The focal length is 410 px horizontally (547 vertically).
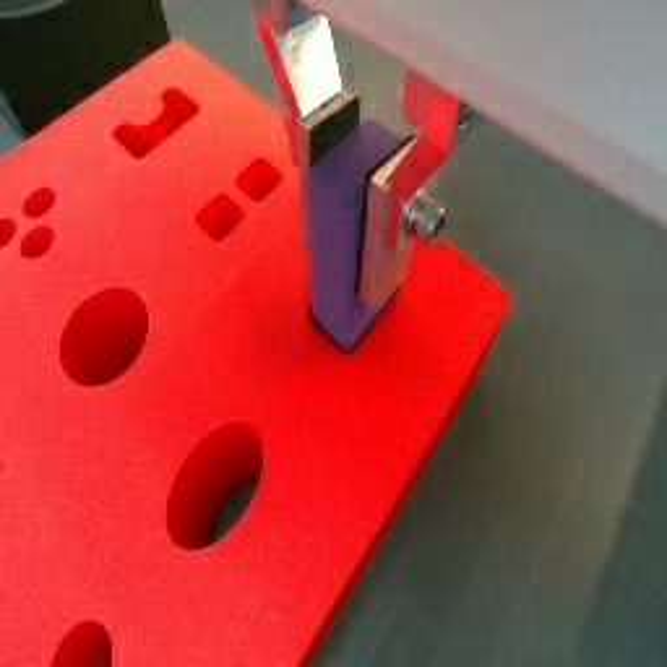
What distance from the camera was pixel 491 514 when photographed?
0.595 feet

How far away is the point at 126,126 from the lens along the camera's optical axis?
21.7 cm

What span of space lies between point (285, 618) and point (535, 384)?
153mm

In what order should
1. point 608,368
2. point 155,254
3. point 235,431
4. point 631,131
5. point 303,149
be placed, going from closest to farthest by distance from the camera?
point 631,131
point 303,149
point 235,431
point 155,254
point 608,368

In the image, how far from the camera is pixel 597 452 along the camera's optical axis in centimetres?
19.2

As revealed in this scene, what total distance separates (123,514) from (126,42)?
272 mm

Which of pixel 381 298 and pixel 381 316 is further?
pixel 381 316

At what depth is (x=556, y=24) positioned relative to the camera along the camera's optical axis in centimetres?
6.3

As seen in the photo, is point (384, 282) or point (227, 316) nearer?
point (384, 282)

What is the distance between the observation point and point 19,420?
14.8cm

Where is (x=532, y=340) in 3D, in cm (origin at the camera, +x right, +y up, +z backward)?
(11.1, -0.2, -21.7)

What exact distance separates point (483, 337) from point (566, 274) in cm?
10.9

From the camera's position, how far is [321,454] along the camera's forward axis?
0.143 metres

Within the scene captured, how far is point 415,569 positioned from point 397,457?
54mm

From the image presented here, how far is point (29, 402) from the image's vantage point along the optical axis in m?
0.151

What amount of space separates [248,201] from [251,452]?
8.7cm

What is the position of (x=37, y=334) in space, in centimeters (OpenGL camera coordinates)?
(-11.6, 0.0, -16.3)

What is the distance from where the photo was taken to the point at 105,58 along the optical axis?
0.948ft

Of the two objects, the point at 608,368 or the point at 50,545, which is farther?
the point at 608,368

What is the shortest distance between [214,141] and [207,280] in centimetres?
6.8

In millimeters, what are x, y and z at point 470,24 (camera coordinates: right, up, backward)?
(25, 41, -70)

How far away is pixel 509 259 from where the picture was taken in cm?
24.0

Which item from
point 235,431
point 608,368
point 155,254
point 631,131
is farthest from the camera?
point 608,368
